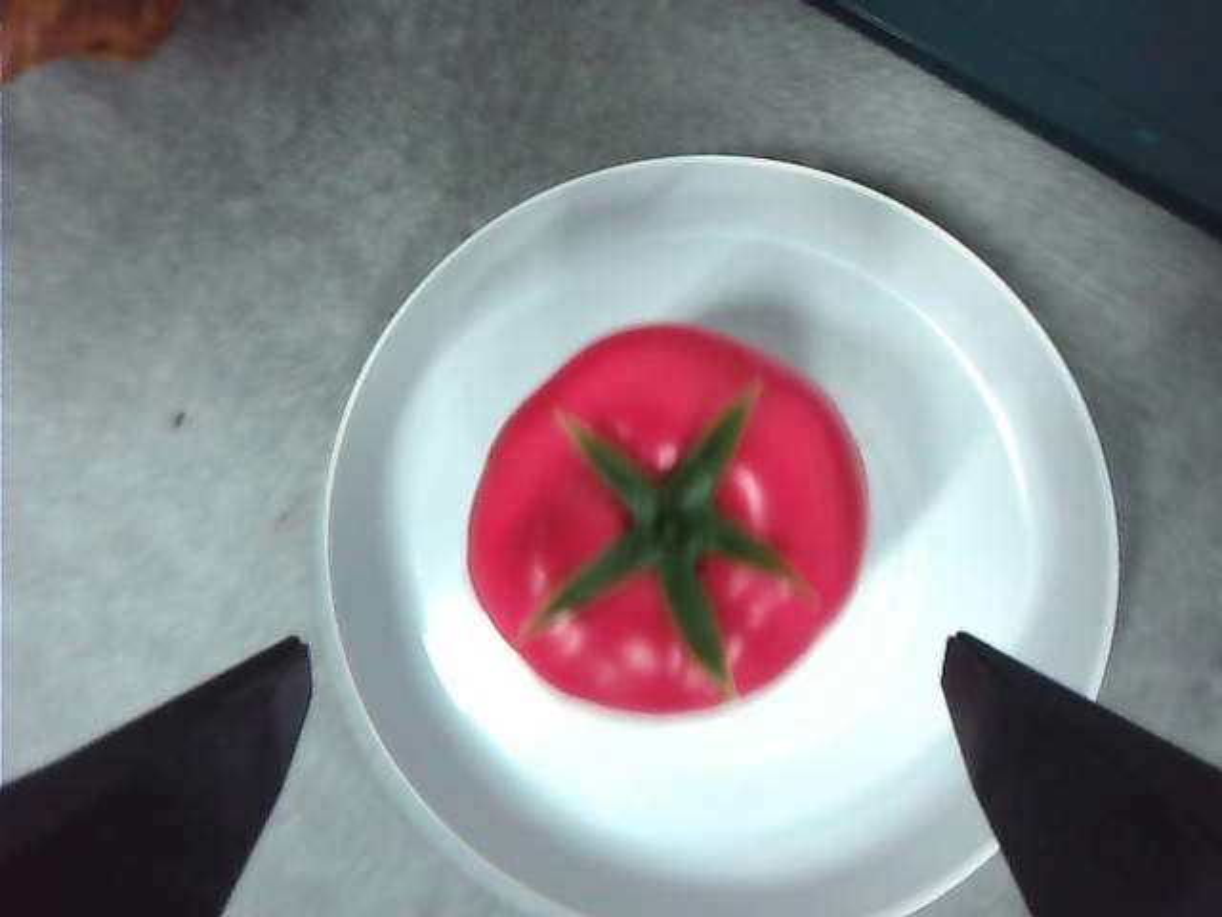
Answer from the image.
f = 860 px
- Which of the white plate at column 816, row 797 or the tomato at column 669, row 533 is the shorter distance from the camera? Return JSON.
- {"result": "tomato"}
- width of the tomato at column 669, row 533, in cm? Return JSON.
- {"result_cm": 7.8}
